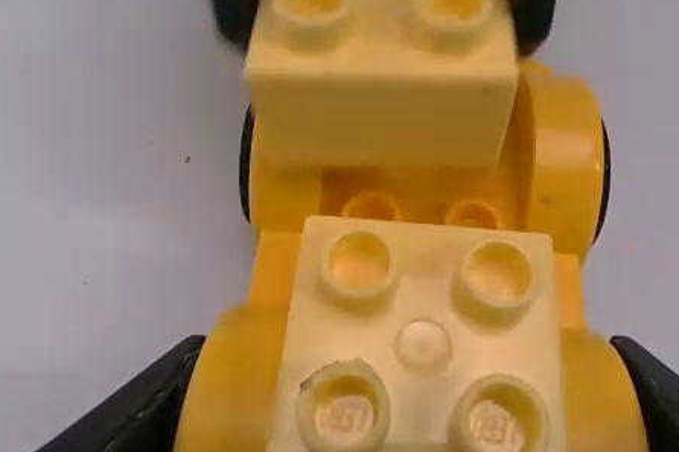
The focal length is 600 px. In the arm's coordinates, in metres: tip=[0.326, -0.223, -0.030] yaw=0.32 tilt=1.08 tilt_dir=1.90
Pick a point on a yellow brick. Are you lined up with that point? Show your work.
Yellow brick: at (423, 311)
Going straight down, the gripper lands at: (401, 371)
Error right in the picture ≈ 0.004 m
Error up in the picture ≈ -0.001 m
Picture right, in the arm's axes = (cos(yaw), sin(yaw)) = (cos(0.32), sin(0.32)) = (0.949, 0.315)
Picture up, in the arm's axes = (-sin(yaw), cos(yaw)) = (-0.315, 0.949)
Move = error right × picture right + error up × picture up = 0.004 × (0.949, 0.315) + (-0.001) × (-0.315, 0.949) = (0.004, 0.000) m
Goal = tip + move = (0.326, -0.223) + (0.004, 0.000) = (0.330, -0.223) m
Distance to move = √(0.004² + 0.000²) = 0.004 m
Lined up (within 0.02 m)? 0.004 < 0.02, so yes
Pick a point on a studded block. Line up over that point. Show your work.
Studded block: at (423, 352)
Going straight down, the gripper lands at: (401, 371)
Error right in the picture ≈ 0.003 m
Error up in the picture ≈ -0.006 m (as if seen from straight overhead; perspective puts the point's pixel above the landing spot)
Picture right, in the arm's axes = (cos(yaw), sin(yaw)) = (cos(0.32), sin(0.32)) = (0.949, 0.315)
Picture up, in the arm's axes = (-sin(yaw), cos(yaw)) = (-0.315, 0.949)
Move = error right × picture right + error up × picture up = 0.003 × (0.949, 0.315) + (-0.006) × (-0.315, 0.949) = (0.005, -0.005) m
Goal = tip + move = (0.326, -0.223) + (0.005, -0.005) = (0.331, -0.228) m
Distance to move = √(0.005² + (-0.005)²) = 0.007 m
Lined up before the move (within 0.02 m)? 0.007 < 0.02, so yes
